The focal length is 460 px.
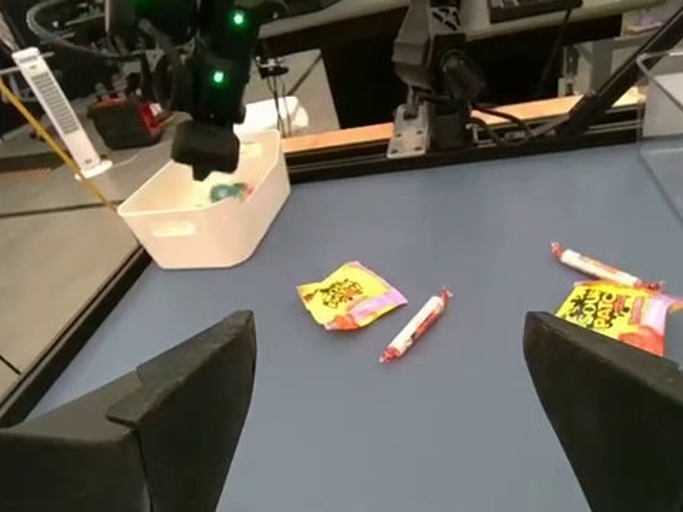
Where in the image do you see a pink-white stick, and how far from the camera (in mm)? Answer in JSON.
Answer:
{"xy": [416, 326], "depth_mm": 361}

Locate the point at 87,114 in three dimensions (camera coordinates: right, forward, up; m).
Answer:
(-2.025, 3.698, 1.129)

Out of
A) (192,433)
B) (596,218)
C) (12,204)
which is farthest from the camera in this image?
(12,204)

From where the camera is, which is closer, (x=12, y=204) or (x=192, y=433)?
(x=192, y=433)

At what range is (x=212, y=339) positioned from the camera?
0.291ft

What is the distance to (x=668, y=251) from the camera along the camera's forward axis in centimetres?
37.3

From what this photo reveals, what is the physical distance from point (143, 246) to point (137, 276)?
40mm

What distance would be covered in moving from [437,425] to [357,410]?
57 mm

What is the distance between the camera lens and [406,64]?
541mm

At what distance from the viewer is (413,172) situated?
59.0cm

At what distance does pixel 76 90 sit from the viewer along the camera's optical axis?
12.825 feet

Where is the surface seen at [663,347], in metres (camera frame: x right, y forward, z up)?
(0.217, 0.302, -0.062)

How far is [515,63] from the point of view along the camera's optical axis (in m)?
0.86

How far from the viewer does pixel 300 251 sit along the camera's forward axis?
50.5 cm

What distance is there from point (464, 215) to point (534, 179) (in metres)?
0.10

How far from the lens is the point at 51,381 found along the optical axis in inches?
16.66

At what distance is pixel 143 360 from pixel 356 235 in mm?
244

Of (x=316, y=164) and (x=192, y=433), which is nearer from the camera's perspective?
(x=192, y=433)
